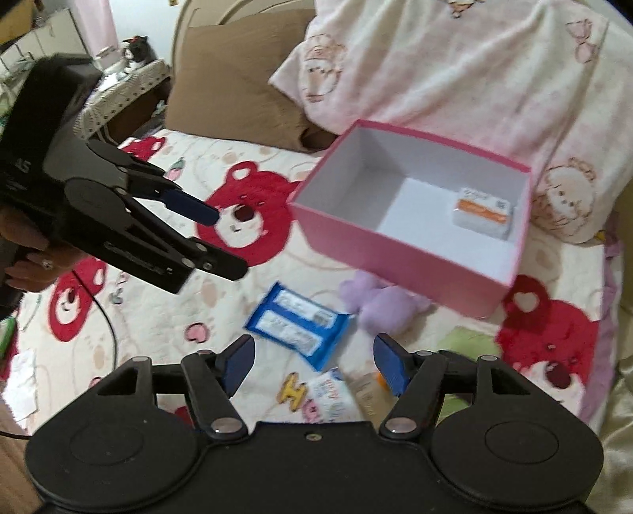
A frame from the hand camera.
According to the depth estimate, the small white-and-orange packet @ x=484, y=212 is 37.5 cm from the camera.
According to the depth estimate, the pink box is 31.1 cm from the camera.
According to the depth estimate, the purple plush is 35.0 cm from the camera.
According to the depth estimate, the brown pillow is 57.4 cm from the camera.
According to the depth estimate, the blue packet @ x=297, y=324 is 38.6 cm from the camera.
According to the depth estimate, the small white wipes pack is 32.3 cm from the camera.
